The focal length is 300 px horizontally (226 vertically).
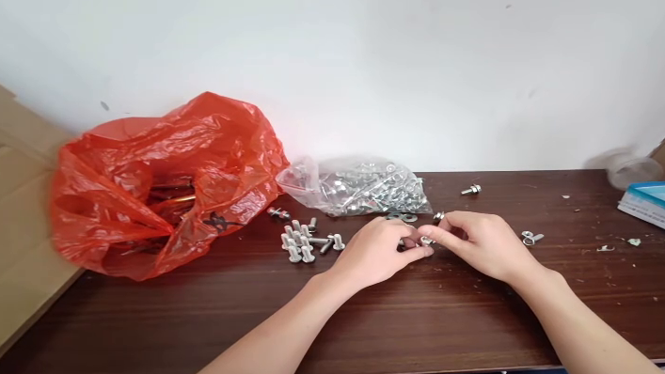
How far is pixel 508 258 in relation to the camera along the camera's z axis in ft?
0.79

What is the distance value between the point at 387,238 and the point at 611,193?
40.9 cm

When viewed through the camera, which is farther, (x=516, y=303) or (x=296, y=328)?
(x=516, y=303)

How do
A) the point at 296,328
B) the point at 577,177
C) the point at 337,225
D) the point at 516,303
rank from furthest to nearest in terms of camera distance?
the point at 577,177 > the point at 337,225 > the point at 516,303 > the point at 296,328

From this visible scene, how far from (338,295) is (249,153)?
0.779ft

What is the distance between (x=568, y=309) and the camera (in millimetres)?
197

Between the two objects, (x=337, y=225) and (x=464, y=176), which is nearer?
(x=337, y=225)

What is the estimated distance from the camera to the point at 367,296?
281mm

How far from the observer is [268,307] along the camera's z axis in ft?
0.94

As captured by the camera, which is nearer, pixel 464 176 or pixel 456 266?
pixel 456 266

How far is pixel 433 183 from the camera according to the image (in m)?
0.48

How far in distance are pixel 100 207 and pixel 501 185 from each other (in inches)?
20.80

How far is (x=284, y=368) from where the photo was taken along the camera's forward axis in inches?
7.76

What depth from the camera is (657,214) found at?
0.34 metres

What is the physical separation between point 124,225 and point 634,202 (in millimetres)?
635

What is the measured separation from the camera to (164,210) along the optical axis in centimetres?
44.8

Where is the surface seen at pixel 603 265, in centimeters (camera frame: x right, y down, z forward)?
(30.8, 11.4, 28.4)

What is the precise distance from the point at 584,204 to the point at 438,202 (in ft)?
0.72

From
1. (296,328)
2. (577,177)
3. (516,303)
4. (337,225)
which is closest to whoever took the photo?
(296,328)

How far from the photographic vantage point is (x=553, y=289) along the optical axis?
0.21 meters

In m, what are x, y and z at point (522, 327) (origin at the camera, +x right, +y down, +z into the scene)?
(0.170, 0.166, 0.224)

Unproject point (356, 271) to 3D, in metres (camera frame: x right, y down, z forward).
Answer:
(0.020, 0.097, 0.253)

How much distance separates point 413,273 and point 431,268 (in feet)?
0.07
